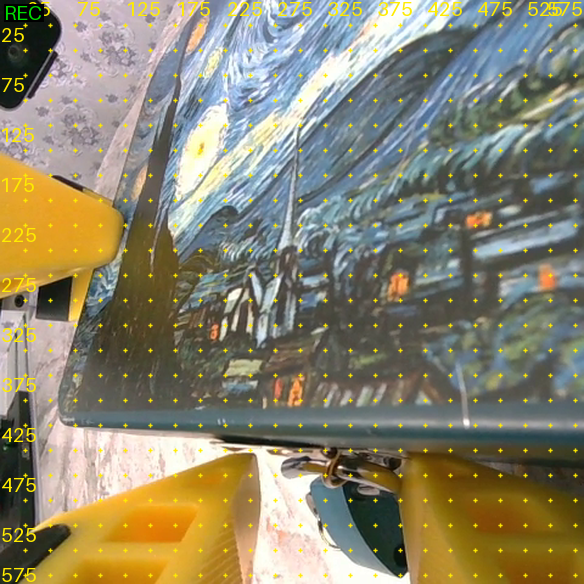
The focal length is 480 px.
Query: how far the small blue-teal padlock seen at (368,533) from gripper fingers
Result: 16 millimetres.
